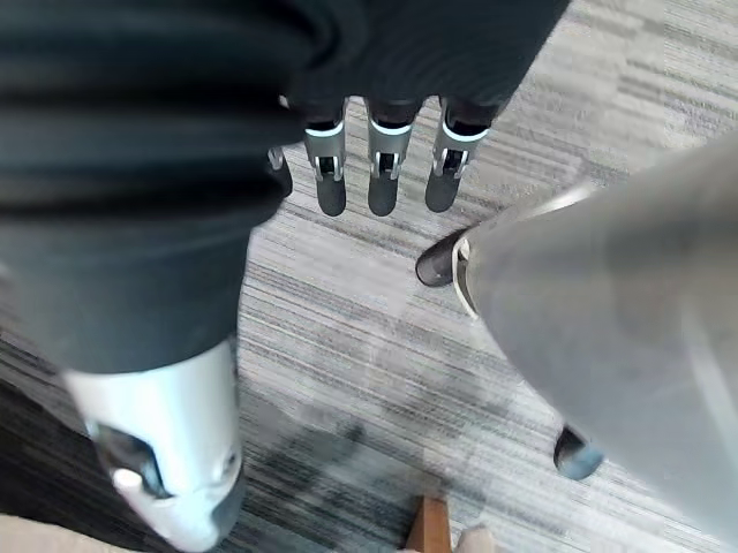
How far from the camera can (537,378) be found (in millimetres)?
163

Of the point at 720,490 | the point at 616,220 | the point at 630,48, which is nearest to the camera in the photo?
the point at 720,490

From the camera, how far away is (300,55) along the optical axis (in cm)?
5.2

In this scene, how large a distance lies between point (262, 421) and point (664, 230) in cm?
63.3

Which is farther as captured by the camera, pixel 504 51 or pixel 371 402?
pixel 371 402

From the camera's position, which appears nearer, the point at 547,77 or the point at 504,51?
the point at 504,51

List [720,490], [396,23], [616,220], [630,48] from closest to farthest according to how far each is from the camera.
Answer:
[396,23] → [720,490] → [616,220] → [630,48]

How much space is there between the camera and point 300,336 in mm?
607

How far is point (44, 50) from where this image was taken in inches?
1.43

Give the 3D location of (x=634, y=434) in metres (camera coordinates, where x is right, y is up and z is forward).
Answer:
(0.092, -0.049, 0.116)

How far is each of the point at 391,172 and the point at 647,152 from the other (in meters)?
0.590

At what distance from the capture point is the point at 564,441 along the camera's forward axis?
532 mm

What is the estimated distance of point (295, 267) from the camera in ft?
1.979

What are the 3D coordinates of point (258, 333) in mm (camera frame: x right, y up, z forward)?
(-179, -77, 618)

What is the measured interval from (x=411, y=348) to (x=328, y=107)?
1.654 ft

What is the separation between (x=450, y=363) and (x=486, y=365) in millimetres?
57

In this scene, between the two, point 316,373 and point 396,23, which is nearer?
point 396,23

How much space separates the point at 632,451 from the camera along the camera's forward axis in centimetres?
12.0

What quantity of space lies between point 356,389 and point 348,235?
0.265 m

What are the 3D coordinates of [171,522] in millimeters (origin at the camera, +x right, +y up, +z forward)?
(-42, -51, 76)

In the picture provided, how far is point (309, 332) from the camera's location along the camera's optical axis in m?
0.605

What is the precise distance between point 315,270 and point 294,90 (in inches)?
21.27

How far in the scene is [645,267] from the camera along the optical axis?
11.0 centimetres
